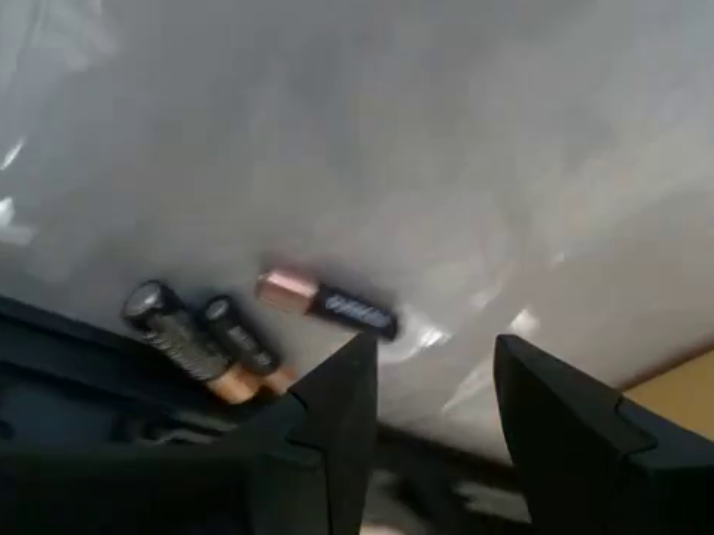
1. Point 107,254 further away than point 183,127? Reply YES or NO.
YES
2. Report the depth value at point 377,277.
0.144 m
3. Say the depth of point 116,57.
0.096 m
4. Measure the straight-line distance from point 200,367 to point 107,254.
0.041 m
